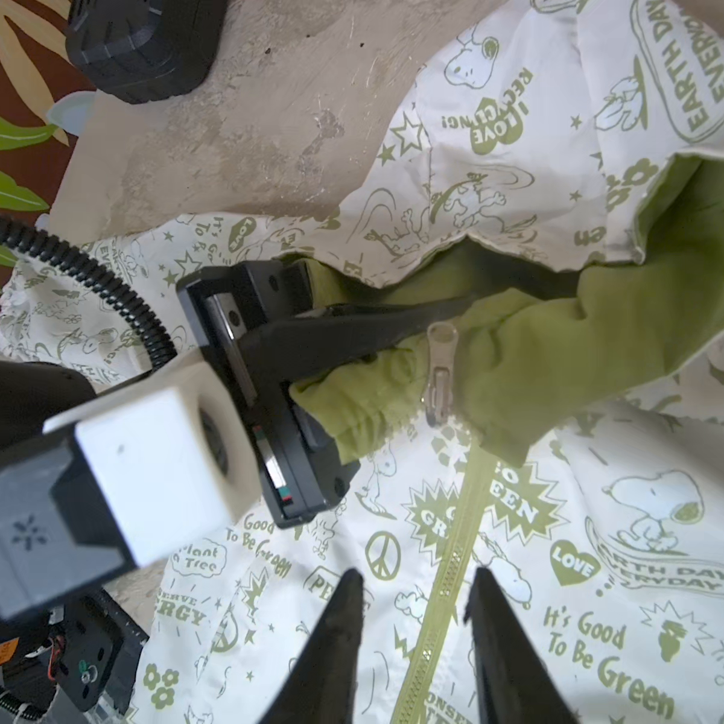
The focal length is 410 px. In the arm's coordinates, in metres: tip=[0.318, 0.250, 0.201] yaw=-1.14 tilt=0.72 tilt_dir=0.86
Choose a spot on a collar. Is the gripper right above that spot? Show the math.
Collar: pixel (557, 351)
Spot straight below the gripper: (509, 494)
Offset right in the picture ≈ 0.035 m
Offset up in the picture ≈ 0.062 m
Picture right, in the arm's axes = (cos(yaw), sin(yaw)) = (cos(-1.14), sin(-1.14)) = (0.418, -0.909)
Picture up, in the arm's axes = (-sin(yaw), cos(yaw)) = (0.909, 0.418)
Move = offset right · picture right + offset up · picture up = 0.035 · (0.418, -0.909) + 0.062 · (0.909, 0.418) = (0.071, -0.006) m
New position = tip + move = (0.318, 0.250) + (0.071, -0.006) = (0.389, 0.244) m
Distance to move = √(0.071² + (-0.006)²) = 0.071 m
Lined up (within 0.02 m)? 0.071 ≥ 0.02, so no
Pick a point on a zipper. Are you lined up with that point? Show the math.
Zipper: pixel (452, 565)
Spot straight below the gripper: (509, 494)
Offset right in the picture ≈ -0.039 m
Offset up in the picture ≈ -0.045 m
Picture right, in the arm's axes = (cos(yaw), sin(yaw)) = (cos(-1.14), sin(-1.14)) = (0.418, -0.909)
Picture up, in the arm's axes = (-sin(yaw), cos(yaw)) = (0.909, 0.418)
Move = offset right · picture right + offset up · picture up = -0.039 · (0.418, -0.909) + (-0.045) · (0.909, 0.418) = (-0.057, 0.017) m
New position = tip + move = (0.318, 0.250) + (-0.057, 0.017) = (0.261, 0.267) m
Distance to move = √((-0.057)² + 0.017²) = 0.059 m
Lined up (within 0.02 m)? 0.059 ≥ 0.02, so no
